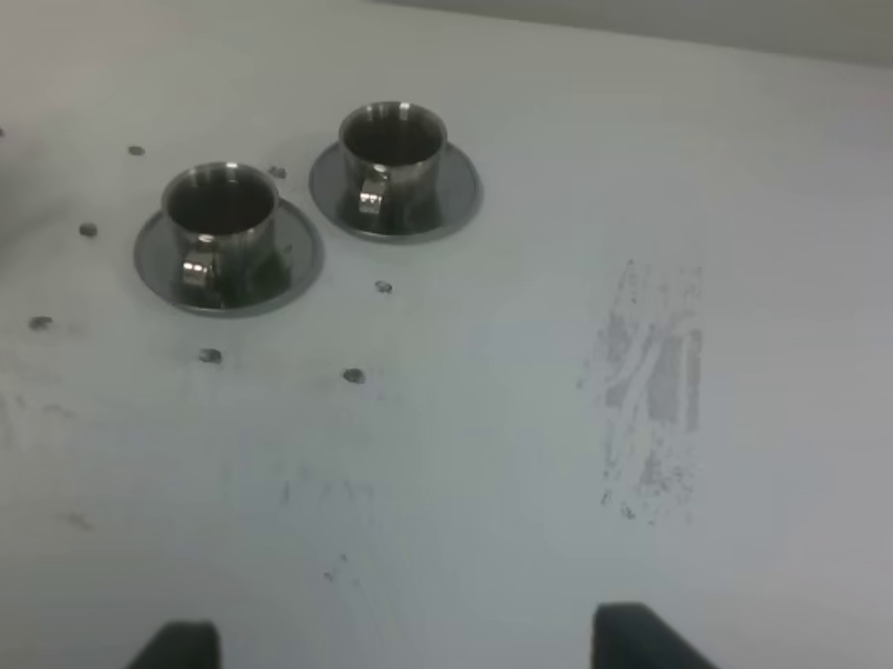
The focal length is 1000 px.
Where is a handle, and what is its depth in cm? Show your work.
Location: (371, 196)
Edges: (367, 214), (377, 175)
Apparent size = √((377 - 367)² + (214 - 175)²) = 40 px
Physical size ≈ 2.1 cm
Distance = focal length · physical size / apparent size = 1000 · 2.1 / 40 = 52.5 cm
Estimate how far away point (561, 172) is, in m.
0.578
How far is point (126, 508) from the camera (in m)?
0.424
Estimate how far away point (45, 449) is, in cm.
44.5
